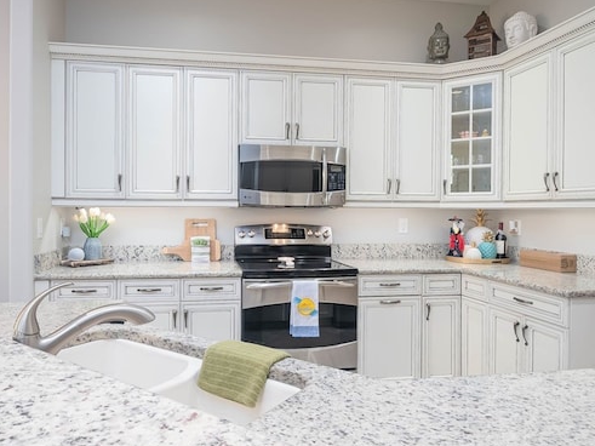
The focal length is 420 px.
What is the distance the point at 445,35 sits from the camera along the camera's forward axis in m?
3.53

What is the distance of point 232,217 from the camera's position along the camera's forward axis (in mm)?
3394

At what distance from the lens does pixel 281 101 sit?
3191 mm

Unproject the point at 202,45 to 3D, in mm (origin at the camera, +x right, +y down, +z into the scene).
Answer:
(-770, -1442, 3350)

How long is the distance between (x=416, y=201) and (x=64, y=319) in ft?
8.93

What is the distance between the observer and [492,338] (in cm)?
285

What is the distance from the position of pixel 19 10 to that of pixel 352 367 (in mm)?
3103

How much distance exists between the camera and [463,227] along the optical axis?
148 inches

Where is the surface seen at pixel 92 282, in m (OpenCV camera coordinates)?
(-1.30, 0.38, 2.60)

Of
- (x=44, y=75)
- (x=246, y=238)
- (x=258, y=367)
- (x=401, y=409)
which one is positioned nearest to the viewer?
(x=401, y=409)

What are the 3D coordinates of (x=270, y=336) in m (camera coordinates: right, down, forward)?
(-0.18, 0.75, 2.81)

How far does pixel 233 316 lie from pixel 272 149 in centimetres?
123

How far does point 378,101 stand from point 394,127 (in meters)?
0.24

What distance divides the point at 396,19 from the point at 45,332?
361 centimetres

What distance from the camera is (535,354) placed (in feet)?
8.25

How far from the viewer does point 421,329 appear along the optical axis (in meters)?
3.10

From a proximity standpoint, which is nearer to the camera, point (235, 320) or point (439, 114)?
point (235, 320)

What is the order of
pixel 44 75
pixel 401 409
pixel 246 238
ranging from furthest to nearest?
pixel 246 238
pixel 44 75
pixel 401 409

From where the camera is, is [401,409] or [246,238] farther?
[246,238]

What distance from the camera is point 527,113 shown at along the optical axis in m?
3.00

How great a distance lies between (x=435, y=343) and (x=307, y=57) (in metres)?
2.33

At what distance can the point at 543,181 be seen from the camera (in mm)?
2844
